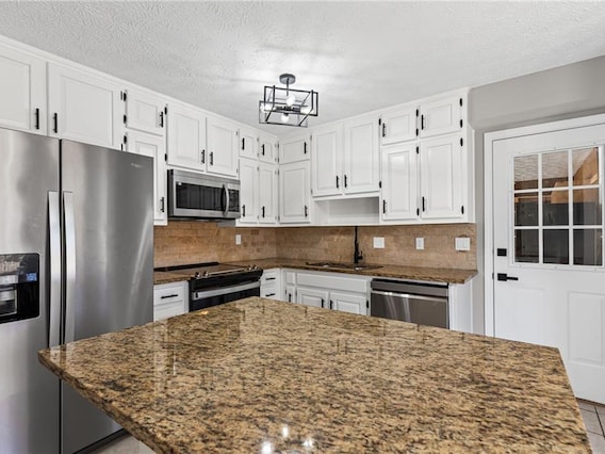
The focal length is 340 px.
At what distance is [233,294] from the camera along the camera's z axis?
9.79 feet

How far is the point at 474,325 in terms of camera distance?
3024 millimetres

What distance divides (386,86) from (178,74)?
157cm

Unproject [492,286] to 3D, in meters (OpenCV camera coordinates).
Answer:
(1.61, 0.50, 2.94)

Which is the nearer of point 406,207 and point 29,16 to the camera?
point 29,16

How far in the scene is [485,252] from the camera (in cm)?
297

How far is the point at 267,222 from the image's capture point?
12.6 feet

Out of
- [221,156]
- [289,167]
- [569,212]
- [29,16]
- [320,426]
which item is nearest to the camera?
[320,426]

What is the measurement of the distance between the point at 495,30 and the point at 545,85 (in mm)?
820

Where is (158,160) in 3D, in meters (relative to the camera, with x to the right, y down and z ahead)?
(-1.18, -0.55, 2.75)

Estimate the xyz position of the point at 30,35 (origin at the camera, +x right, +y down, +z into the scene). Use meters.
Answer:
(-1.55, -1.09, 1.89)

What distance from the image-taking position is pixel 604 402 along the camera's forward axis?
2508mm

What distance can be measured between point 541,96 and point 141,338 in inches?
115

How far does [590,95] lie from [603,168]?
0.55 meters

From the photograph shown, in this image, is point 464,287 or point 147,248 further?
point 464,287

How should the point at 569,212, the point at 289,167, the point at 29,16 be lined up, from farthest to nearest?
the point at 289,167 > the point at 569,212 > the point at 29,16

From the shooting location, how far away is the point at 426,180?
2.99 meters

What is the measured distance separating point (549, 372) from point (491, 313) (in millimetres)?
2294

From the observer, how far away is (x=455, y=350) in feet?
3.44

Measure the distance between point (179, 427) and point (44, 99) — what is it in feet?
7.59

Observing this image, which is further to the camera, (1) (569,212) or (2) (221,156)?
(2) (221,156)

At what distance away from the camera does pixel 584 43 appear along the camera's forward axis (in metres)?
2.11

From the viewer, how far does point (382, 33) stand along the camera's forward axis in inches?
76.6
